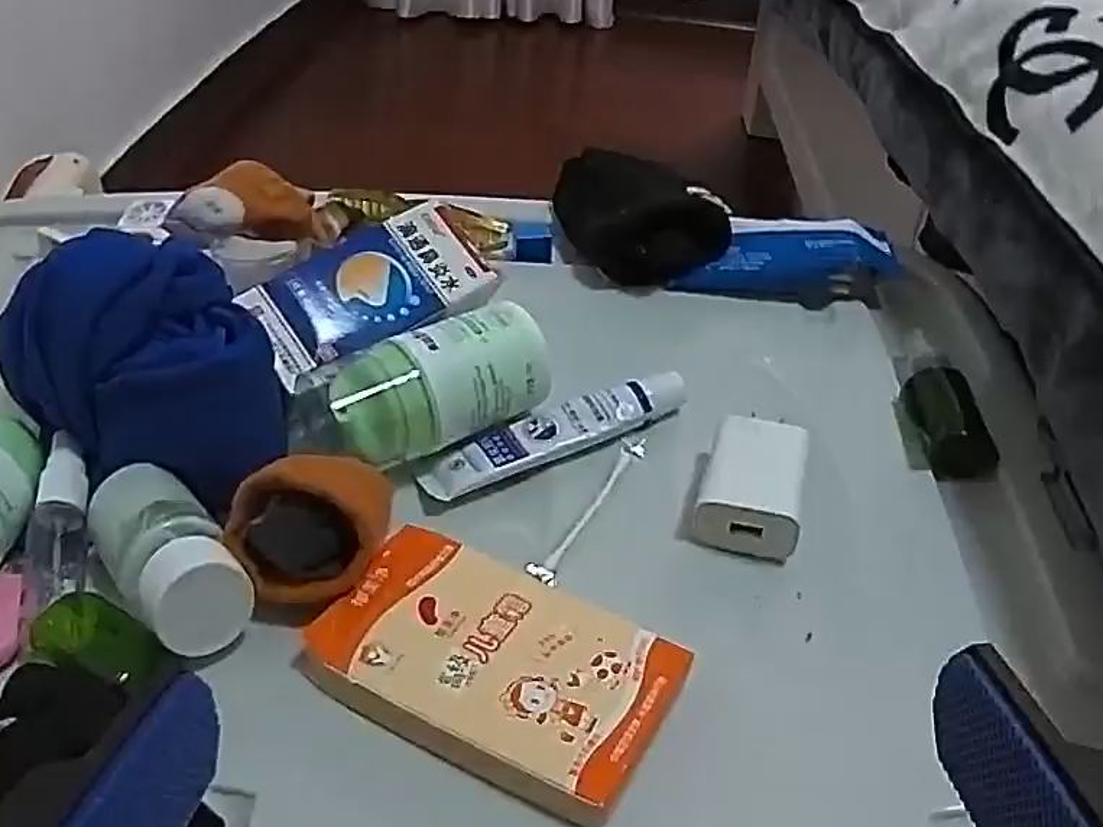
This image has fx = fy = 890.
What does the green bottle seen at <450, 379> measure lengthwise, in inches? 4 in.
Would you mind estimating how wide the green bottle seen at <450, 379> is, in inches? 2 in.
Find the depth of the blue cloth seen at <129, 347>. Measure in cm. 28 cm.
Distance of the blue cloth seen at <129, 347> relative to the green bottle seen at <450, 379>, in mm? 118 mm.
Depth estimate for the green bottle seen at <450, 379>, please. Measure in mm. 326 mm.
